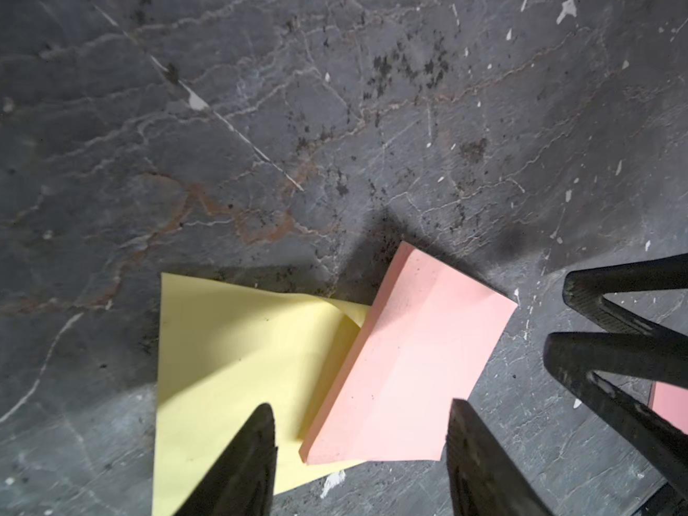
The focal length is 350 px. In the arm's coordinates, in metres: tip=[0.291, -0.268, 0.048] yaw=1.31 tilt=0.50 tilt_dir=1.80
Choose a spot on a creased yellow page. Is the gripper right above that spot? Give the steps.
Creased yellow page: at (250, 347)
Spot straight below the gripper: (332, 377)
Gap right in the picture ≈ -0.024 m
Gap up in the picture ≈ 0.013 m
Picture right, in the arm's axes = (cos(yaw), sin(yaw)) = (cos(1.31), sin(1.31)) = (0.258, 0.966)
Picture up, in the arm's axes = (-sin(yaw), cos(yaw)) = (-0.966, 0.258)
Move = gap right × picture right + gap up × picture up = -0.024 × (0.258, 0.966) + 0.013 × (-0.966, 0.258) = (-0.019, -0.020) m
Target = tip + move = (0.291, -0.268) + (-0.019, -0.020) = (0.272, -0.288) m
Length of the move = √((-0.019)² + (-0.020)²) = 0.028 m
Lined up (within 0.02 m)? 0.028 ≥ 0.02, so no
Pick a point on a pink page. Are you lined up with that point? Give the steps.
Pink page: at (438, 319)
Spot straight below the gripper: (332, 377)
Gap right in the picture ≈ 0.040 m
Gap up in the picture ≈ 0.012 m
Picture right, in the arm's axes = (cos(yaw), sin(yaw)) = (cos(1.31), sin(1.31)) = (0.258, 0.966)
Picture up, in the arm's axes = (-sin(yaw), cos(yaw)) = (-0.966, 0.258)
Move = gap right × picture right + gap up × picture up = 0.040 × (0.258, 0.966) + 0.012 × (-0.966, 0.258) = (-0.001, 0.042) m
Target = tip + move = (0.291, -0.268) + (-0.001, 0.042) = (0.290, -0.226) m
Length of the move = √((-0.001)² + 0.042²) = 0.042 m
Lined up (within 0.02 m)? 0.042 ≥ 0.02, so no
